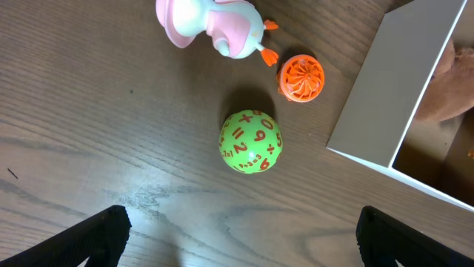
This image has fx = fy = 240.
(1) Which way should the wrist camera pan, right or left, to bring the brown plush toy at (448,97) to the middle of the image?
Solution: right
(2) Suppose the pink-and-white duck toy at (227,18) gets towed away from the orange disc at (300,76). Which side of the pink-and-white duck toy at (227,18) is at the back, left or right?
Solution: right
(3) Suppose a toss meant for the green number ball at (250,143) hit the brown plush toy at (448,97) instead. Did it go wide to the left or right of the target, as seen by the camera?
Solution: right
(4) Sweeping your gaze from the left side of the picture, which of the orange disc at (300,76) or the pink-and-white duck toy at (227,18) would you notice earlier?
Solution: the pink-and-white duck toy
